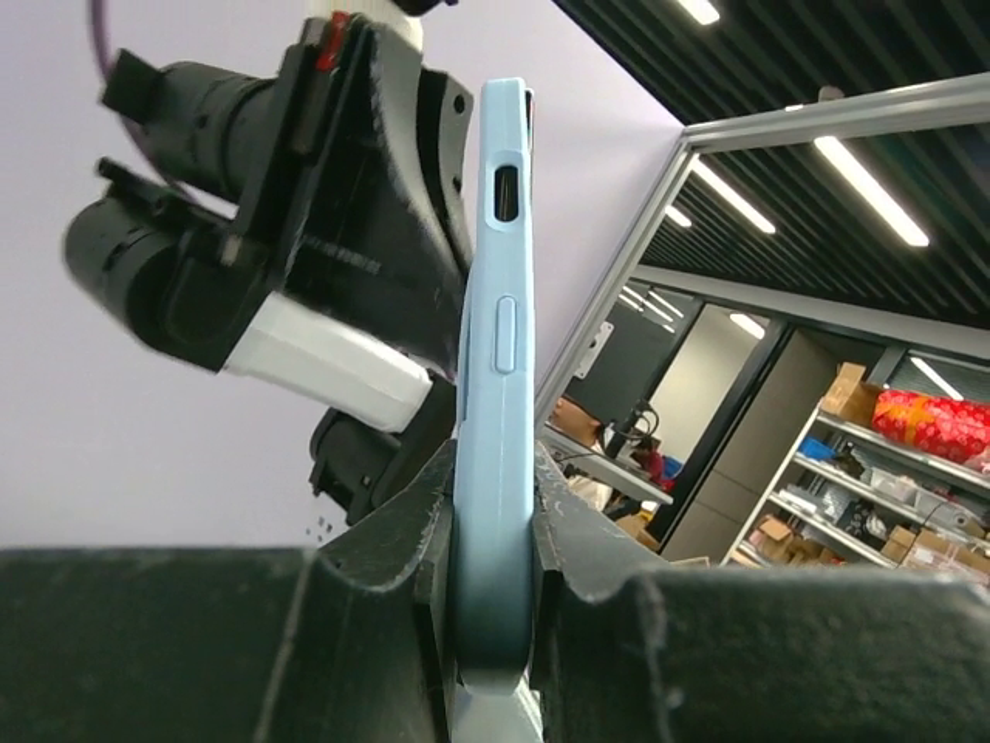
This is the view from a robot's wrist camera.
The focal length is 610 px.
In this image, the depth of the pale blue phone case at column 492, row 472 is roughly 0.10 m.
